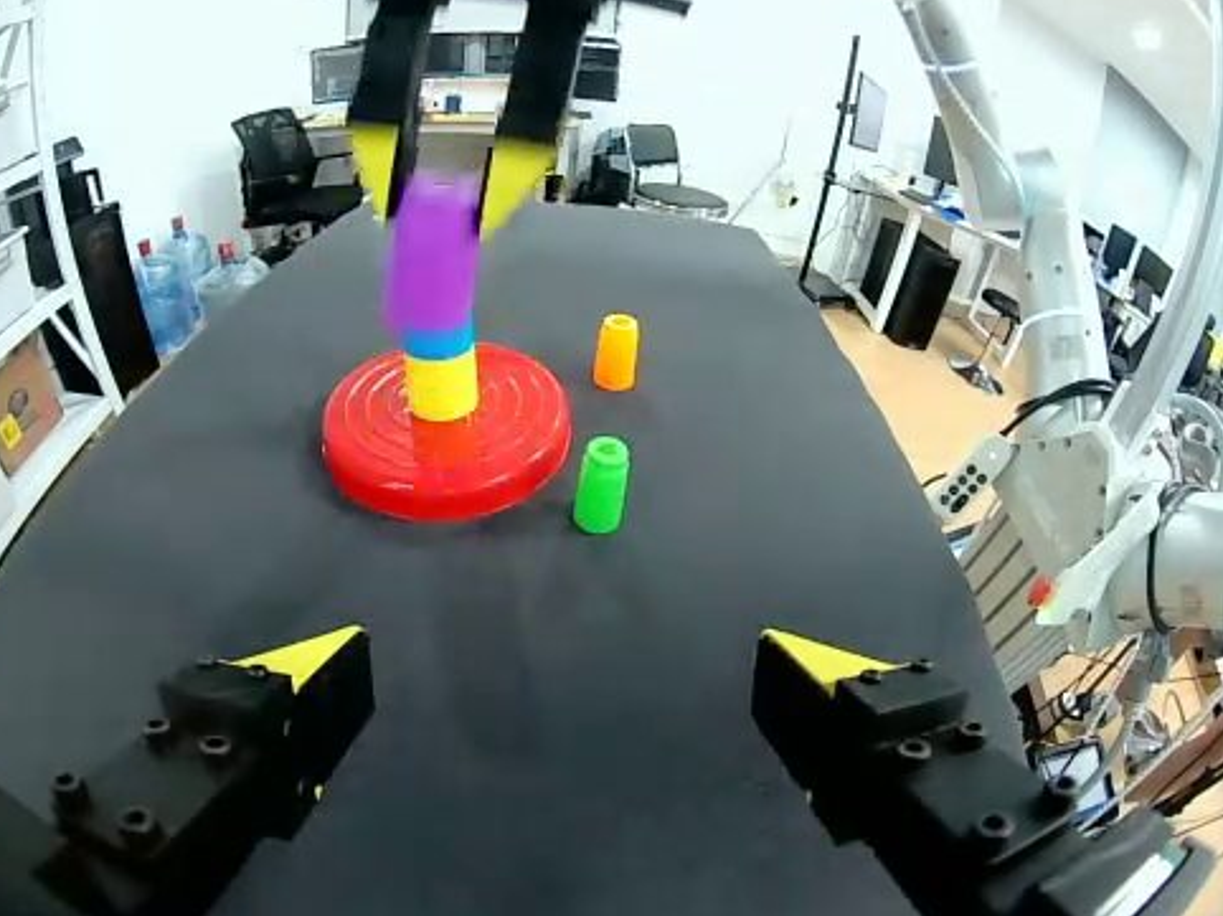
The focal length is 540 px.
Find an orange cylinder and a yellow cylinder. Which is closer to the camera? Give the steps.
Orange cylinder: at (617, 336), depth ≈ 39.8 cm
Yellow cylinder: at (442, 386), depth ≈ 32.3 cm
Compare the depths: 32.3 < 39.8
Answer: yellow cylinder
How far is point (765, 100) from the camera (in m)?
2.675
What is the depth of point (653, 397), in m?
0.422
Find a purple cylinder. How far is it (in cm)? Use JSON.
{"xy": [430, 247], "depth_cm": 18.2}
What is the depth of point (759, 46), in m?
2.460
